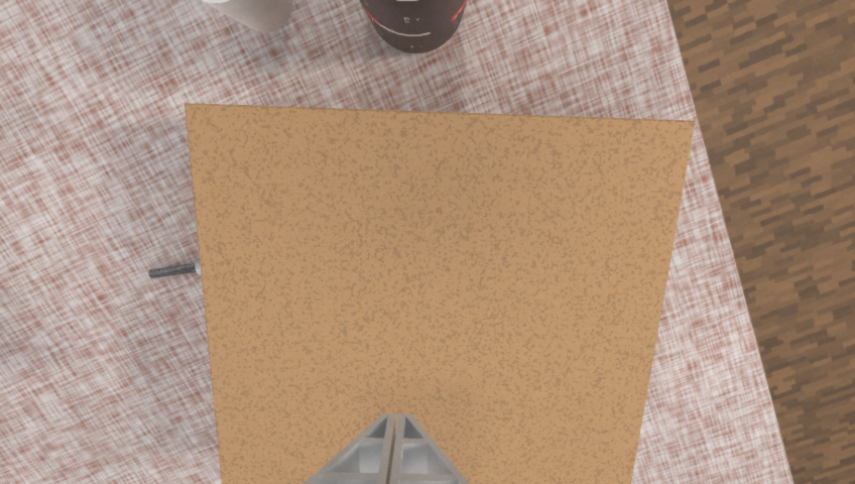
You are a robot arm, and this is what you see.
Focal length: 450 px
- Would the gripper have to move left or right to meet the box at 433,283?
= right
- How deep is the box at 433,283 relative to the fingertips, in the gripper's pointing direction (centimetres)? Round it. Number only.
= 9
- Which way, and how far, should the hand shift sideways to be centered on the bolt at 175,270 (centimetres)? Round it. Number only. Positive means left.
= 15
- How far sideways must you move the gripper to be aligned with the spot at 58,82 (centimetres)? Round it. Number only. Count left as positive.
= 21
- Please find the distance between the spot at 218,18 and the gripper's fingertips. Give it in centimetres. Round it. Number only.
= 24
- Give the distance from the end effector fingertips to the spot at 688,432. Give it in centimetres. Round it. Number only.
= 28
